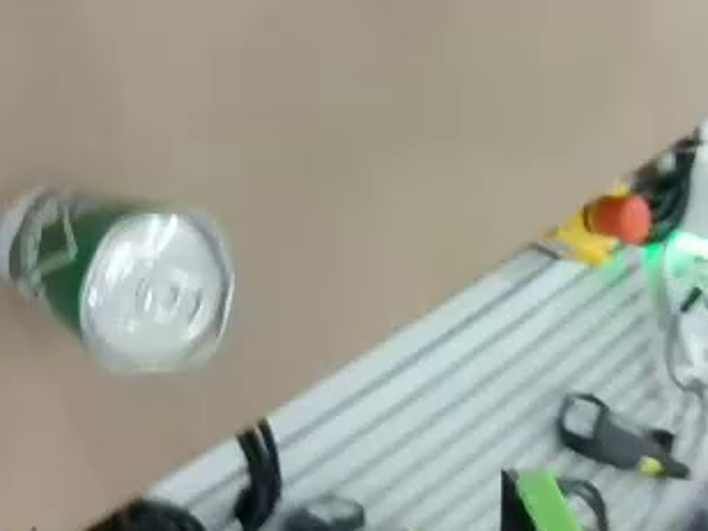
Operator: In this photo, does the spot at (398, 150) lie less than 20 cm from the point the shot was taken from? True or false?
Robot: false
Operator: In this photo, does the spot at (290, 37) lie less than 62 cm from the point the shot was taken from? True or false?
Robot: true
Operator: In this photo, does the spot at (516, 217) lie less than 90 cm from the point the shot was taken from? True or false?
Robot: true
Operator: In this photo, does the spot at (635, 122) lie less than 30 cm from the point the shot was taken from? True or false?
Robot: false
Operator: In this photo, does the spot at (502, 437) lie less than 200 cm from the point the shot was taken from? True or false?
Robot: true
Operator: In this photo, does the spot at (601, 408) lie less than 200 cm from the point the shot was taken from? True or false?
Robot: true
